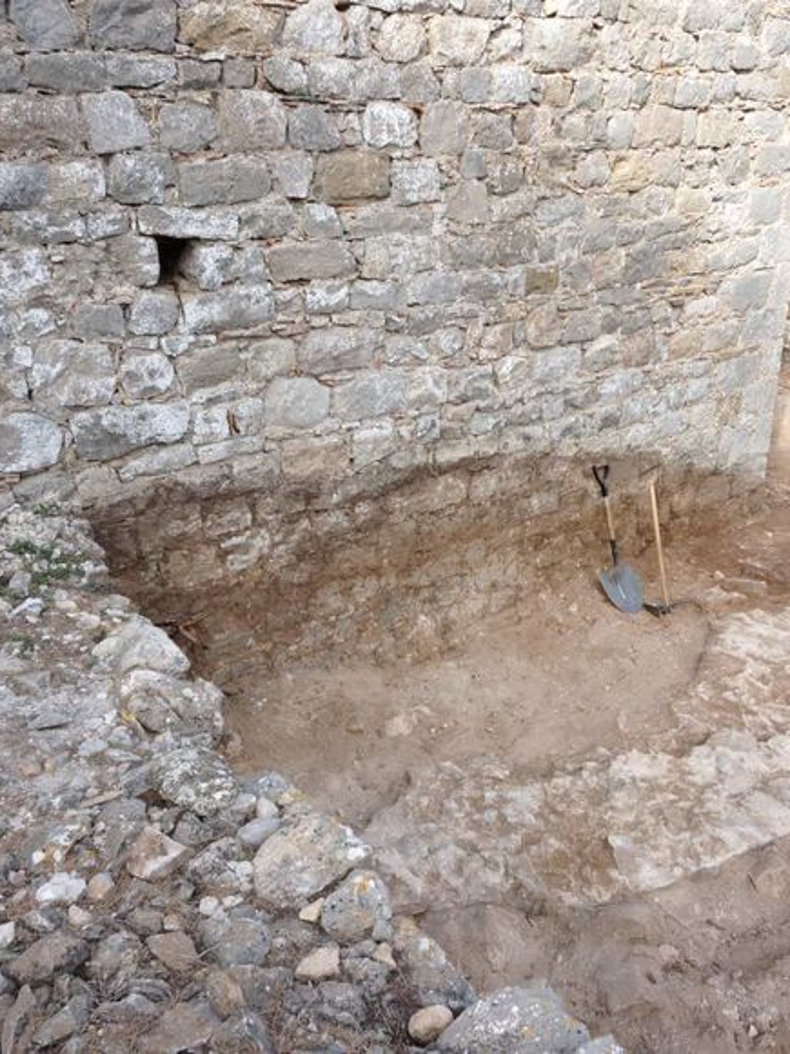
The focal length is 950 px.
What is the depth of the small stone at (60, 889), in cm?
238.0
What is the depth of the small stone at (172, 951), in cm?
223.2
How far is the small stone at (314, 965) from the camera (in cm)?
225.6
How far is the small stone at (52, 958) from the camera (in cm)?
216.6
